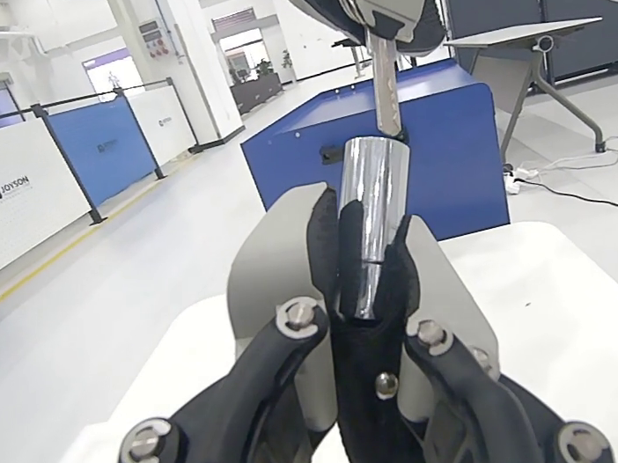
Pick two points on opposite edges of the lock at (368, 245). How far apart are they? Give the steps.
Actual span: about 5.1 cm
Endpoints: (363, 319), (377, 136)
Span in pixels = sqrt((377 - 363)^2 + (319 - 136)^2) = 184 px
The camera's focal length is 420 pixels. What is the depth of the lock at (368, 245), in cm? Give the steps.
Distance from the camera = focal length * actual span / span in pixels = 420 * 5.1 / 184 = 11.6 cm
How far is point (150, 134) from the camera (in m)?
5.347
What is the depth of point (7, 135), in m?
3.282
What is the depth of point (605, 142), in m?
2.522
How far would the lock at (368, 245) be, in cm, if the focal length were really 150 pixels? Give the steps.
Distance from the camera = focal length * actual span / span in pixels = 150 * 5.1 / 184 = 4.2 cm
